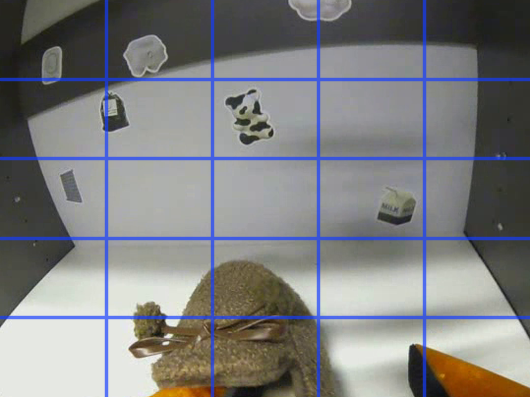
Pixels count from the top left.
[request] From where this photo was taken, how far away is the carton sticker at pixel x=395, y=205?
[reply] 0.287 m
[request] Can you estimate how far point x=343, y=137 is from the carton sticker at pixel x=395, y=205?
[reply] 0.094 m
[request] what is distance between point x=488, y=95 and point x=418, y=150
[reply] 0.088 m
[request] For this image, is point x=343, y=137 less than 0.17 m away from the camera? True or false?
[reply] False
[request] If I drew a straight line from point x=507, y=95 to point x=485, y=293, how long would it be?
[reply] 0.177 m
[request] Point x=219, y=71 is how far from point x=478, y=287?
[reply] 0.303 m
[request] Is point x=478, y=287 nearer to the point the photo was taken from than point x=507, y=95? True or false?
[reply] False
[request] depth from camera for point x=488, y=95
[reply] 0.196 m
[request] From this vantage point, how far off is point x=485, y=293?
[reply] 0.193 m
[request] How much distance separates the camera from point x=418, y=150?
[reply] 0.257 m
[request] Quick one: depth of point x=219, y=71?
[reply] 0.256 m
